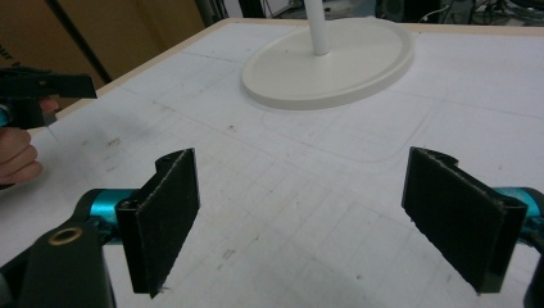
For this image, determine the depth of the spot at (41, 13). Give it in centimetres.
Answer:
approx. 143.6cm
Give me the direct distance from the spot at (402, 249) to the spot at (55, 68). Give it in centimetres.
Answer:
approx. 196.2cm
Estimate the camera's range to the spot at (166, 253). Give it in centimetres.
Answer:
approx. 7.6cm
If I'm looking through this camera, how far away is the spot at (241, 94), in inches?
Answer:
approx. 13.5in
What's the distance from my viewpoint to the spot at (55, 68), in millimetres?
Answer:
approx. 1546mm
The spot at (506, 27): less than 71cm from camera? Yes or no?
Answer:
yes
